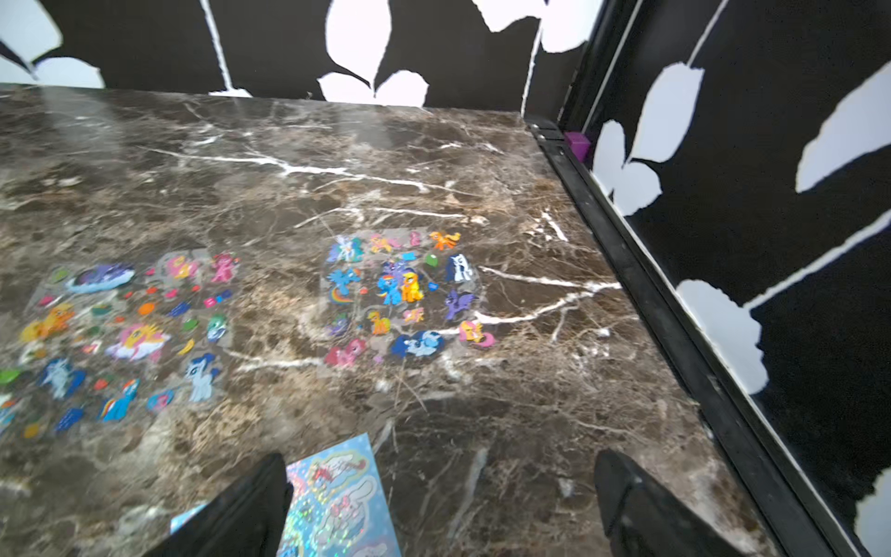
The in-plane displacement between the gripper axis and the light-blue cartoon sticker sheet at [338, 523] amounts to 1.9 inches left and 2.6 inches down.
The light-blue cartoon sticker sheet at [338, 523] is at a depth of 5.6 inches.
